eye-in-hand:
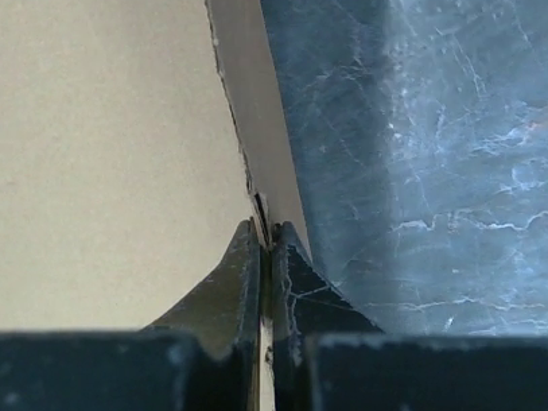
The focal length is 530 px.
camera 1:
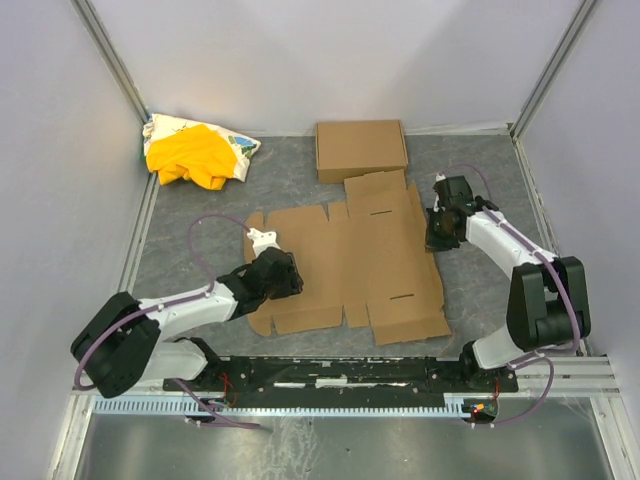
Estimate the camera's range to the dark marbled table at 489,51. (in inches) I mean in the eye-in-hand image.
About 6.6 inches from the camera.
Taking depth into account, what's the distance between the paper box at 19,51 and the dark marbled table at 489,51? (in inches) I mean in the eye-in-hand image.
They're about 6.3 inches apart.
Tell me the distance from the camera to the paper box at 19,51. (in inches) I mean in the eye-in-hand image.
Estimated at 7.2 inches.
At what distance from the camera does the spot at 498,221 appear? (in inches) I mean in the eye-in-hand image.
Its depth is about 7.9 inches.
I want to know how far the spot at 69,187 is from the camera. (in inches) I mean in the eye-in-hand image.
Maybe 8.3 inches.
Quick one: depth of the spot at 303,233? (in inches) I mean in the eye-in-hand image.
It's roughly 8.2 inches from the lens.
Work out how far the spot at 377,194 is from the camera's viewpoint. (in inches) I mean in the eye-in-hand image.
Depth: 7.9 inches.
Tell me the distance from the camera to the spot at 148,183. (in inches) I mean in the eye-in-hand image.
That's 8.0 inches.
